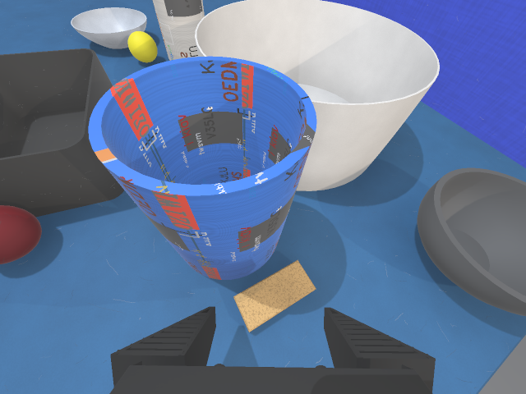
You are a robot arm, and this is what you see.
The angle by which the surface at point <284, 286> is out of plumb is 90°.
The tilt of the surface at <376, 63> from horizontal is 88°.
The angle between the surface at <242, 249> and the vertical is 1°.
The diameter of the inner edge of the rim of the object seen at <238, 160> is 8.4 cm.
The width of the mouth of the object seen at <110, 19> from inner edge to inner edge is 10.8 cm.
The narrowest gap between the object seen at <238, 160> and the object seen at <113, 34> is 28.2 cm.
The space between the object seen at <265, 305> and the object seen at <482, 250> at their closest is 9.0 cm.
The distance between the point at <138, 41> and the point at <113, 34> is 5.2 cm.
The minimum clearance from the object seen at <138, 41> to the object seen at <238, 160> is 23.4 cm.
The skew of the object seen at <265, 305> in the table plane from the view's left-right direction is 29°.
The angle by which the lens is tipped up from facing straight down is 34°.
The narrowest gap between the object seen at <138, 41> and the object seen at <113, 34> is 1.6 cm.
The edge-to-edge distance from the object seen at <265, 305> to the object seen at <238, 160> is 1.0 cm.
